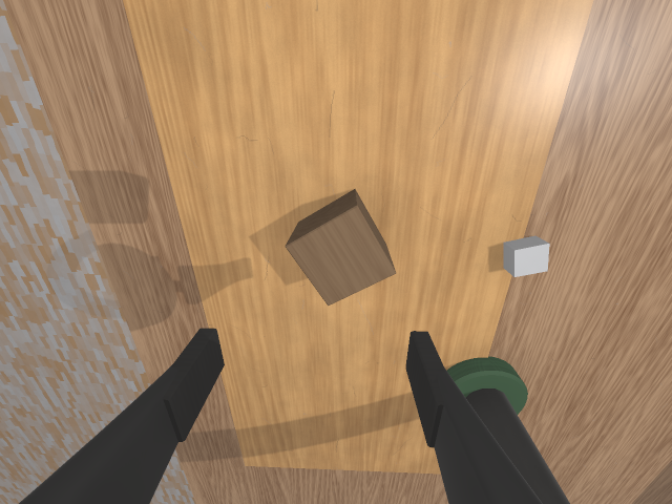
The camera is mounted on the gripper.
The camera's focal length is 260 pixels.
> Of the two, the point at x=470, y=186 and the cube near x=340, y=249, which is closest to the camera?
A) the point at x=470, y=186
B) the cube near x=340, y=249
B)
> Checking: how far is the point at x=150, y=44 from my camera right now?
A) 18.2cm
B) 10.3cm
A)
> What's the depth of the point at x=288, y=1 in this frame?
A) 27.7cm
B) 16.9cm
B)
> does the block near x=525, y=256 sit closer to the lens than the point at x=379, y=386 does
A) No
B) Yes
B)
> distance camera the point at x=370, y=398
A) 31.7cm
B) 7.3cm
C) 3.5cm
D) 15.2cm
A)
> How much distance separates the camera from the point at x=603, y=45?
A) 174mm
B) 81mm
A)
